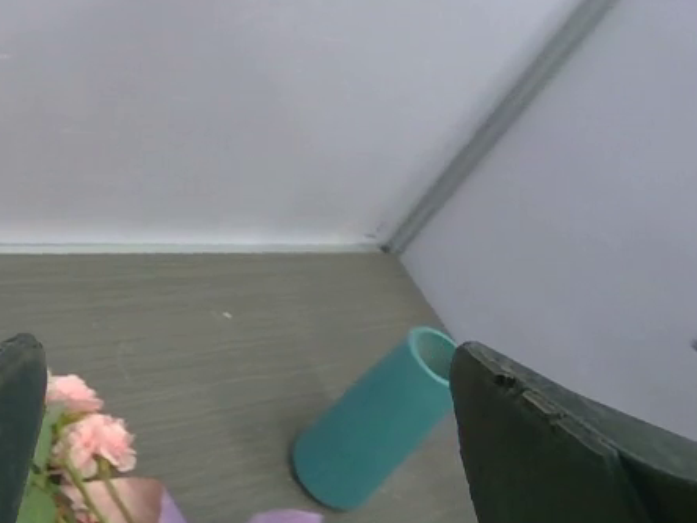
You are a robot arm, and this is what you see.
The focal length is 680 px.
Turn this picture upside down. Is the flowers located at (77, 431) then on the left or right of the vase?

Right.

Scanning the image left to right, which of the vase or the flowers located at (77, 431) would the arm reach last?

The vase.

